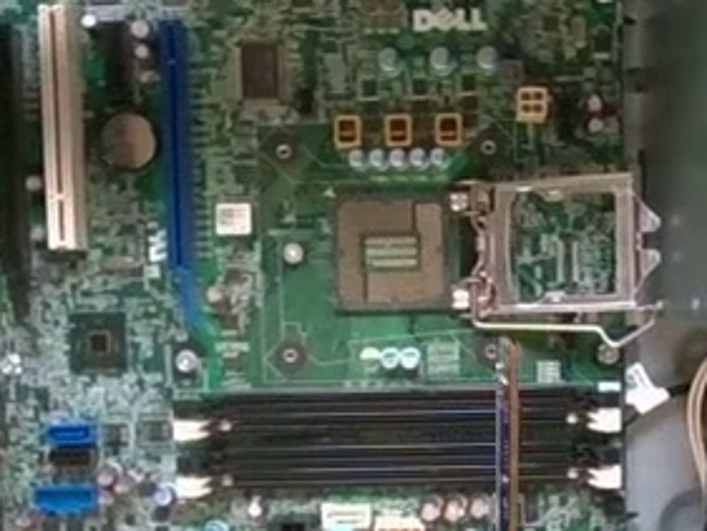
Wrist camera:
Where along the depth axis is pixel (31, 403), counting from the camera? 15.1 in
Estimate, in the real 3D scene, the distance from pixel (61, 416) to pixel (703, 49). 10.3 in
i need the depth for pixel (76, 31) 15.0 in
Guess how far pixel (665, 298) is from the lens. 13.1 in
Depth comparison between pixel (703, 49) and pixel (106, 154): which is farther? pixel (106, 154)
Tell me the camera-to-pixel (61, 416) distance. 15.0 in
